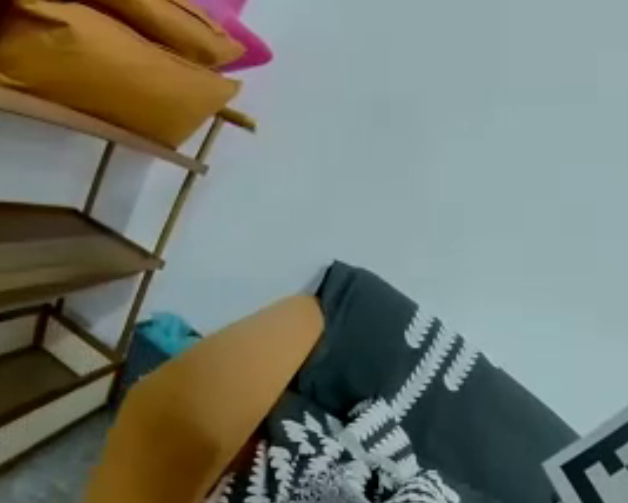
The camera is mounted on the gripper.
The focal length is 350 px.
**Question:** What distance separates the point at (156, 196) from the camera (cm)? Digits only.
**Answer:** 87

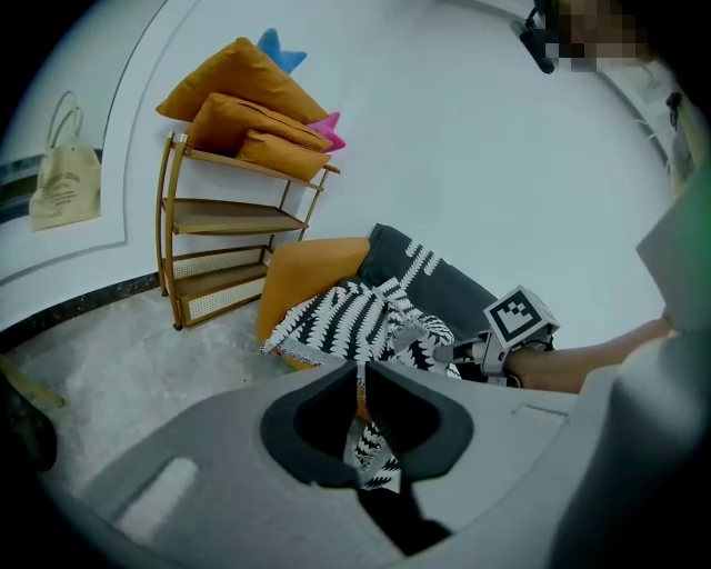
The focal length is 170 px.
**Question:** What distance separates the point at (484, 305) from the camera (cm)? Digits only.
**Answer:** 74

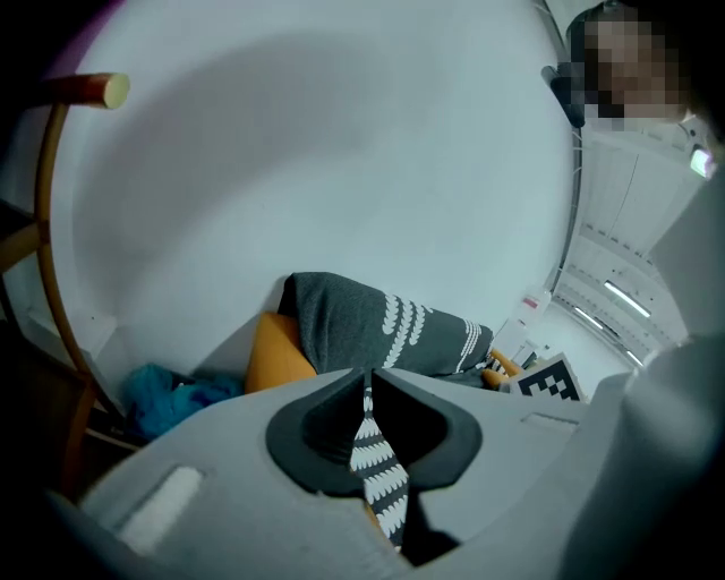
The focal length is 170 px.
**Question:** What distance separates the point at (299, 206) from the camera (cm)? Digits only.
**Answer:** 27

